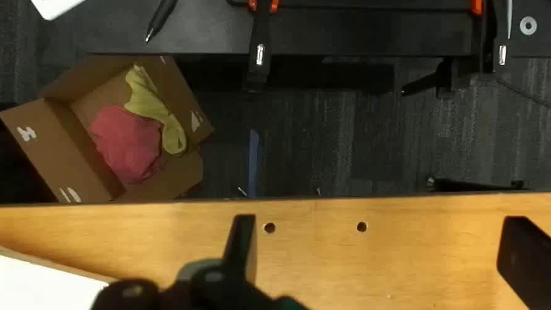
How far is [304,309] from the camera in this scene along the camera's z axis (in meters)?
0.094

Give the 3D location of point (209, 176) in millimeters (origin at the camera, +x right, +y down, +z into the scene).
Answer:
(-182, 59, 1261)

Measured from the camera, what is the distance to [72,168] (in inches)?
41.45

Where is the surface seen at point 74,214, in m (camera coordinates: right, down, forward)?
(-0.165, 0.049, 0.381)

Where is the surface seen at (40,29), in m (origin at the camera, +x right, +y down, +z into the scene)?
(-0.618, -0.330, 1.238)

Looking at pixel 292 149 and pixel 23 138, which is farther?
pixel 292 149

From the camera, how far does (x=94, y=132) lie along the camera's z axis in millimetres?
1152

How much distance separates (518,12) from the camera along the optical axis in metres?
0.466

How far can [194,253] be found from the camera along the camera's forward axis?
386mm

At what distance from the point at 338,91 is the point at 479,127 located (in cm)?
42.8

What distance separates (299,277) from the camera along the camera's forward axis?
38.8 cm

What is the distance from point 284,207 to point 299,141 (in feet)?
2.916

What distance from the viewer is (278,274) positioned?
0.386 meters

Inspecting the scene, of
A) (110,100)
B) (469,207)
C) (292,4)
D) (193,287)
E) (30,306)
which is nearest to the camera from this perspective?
(193,287)

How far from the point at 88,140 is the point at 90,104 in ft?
0.321

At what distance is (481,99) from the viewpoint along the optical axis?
1.302 m

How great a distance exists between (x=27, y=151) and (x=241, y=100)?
0.528 meters

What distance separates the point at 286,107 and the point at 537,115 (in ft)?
2.444

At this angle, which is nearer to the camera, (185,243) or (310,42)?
(185,243)

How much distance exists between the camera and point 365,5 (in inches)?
17.91

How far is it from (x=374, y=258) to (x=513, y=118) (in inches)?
44.11

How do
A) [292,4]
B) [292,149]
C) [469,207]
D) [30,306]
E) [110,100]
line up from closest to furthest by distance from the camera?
[30,306], [469,207], [292,4], [110,100], [292,149]

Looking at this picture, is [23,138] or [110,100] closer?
[23,138]
